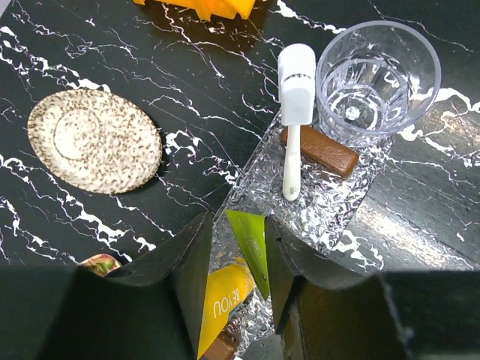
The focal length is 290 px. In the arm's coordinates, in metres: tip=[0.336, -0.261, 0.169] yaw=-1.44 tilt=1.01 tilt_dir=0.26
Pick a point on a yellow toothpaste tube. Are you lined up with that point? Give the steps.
Yellow toothpaste tube: pixel (229, 284)
Spot straight below the gripper: (237, 220)
Error right in the image ≈ -0.017 m
Error up in the image ≈ -0.043 m
Image right, in the arm's axes = (cos(yaw), sin(yaw)) = (cos(-1.44), sin(-1.44)) = (0.130, -0.991)
Image up, in the arm's axes = (-sin(yaw), cos(yaw)) = (0.991, 0.130)
Move = error right * image right + error up * image up = -0.017 * (0.130, -0.991) + (-0.043) * (0.991, 0.130) = (-0.045, 0.011) m
Goal = tip + move = (0.336, -0.261) + (-0.045, 0.011) = (0.291, -0.250) m
Length of the move = sqrt((-0.045)^2 + 0.011^2) = 0.046 m
Lined up (within 0.02 m)? 0.046 >= 0.02, so no
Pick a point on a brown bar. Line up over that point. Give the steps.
Brown bar: pixel (324, 150)
Spot straight below the gripper: (237, 220)
Error right in the image ≈ 0.050 m
Error up in the image ≈ 0.053 m
Image right, in the arm's axes = (cos(yaw), sin(yaw)) = (cos(-1.44), sin(-1.44)) = (0.130, -0.991)
Image up, in the arm's axes = (-sin(yaw), cos(yaw)) = (0.991, 0.130)
Move = error right * image right + error up * image up = 0.050 * (0.130, -0.991) + 0.053 * (0.991, 0.130) = (0.059, -0.043) m
Goal = tip + move = (0.336, -0.261) + (0.059, -0.043) = (0.395, -0.304) m
Length of the move = sqrt(0.059^2 + (-0.043)^2) = 0.073 m
Lined up before the move (within 0.02 m)? 0.073 >= 0.02, so no
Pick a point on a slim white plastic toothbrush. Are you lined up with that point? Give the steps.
Slim white plastic toothbrush: pixel (297, 65)
Spot straight below the gripper: (237, 220)
Error right in the image ≈ 0.031 m
Error up in the image ≈ 0.060 m
Image right, in the arm's axes = (cos(yaw), sin(yaw)) = (cos(-1.44), sin(-1.44)) = (0.130, -0.991)
Image up, in the arm's axes = (-sin(yaw), cos(yaw)) = (0.991, 0.130)
Move = error right * image right + error up * image up = 0.031 * (0.130, -0.991) + 0.060 * (0.991, 0.130) = (0.063, -0.023) m
Goal = tip + move = (0.336, -0.261) + (0.063, -0.023) = (0.399, -0.284) m
Length of the move = sqrt(0.063^2 + (-0.023)^2) = 0.067 m
Lined up (within 0.02 m)? 0.067 >= 0.02, so no
